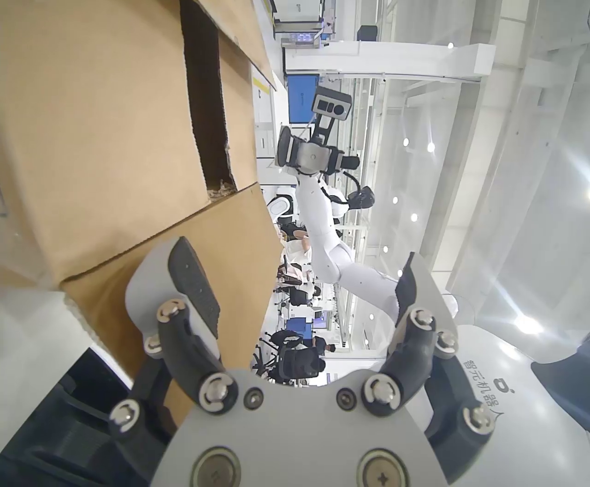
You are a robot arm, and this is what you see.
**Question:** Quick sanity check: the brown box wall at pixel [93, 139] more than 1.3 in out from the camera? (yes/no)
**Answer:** yes

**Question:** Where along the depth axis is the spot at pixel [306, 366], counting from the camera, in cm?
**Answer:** approx. 341.7 cm

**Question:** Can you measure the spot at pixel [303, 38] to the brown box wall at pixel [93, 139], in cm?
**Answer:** approx. 650.5 cm

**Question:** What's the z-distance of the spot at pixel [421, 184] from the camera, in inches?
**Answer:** approx. 226.0 in

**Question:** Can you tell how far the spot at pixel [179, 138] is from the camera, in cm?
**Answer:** approx. 13.2 cm

